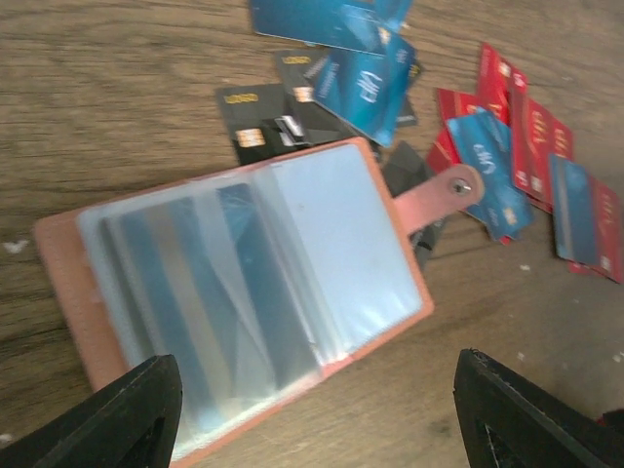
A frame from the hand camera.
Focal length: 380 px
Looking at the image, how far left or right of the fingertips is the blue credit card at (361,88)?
2.6 cm to the right
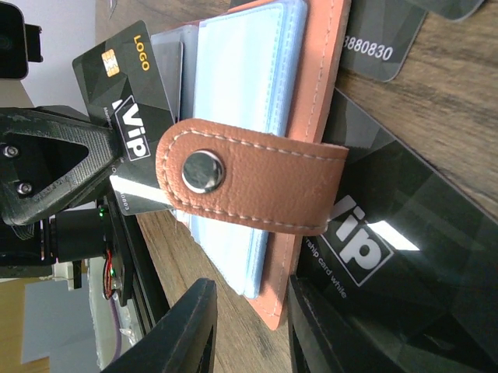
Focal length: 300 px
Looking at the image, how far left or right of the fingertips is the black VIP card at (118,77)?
6.4 cm to the left
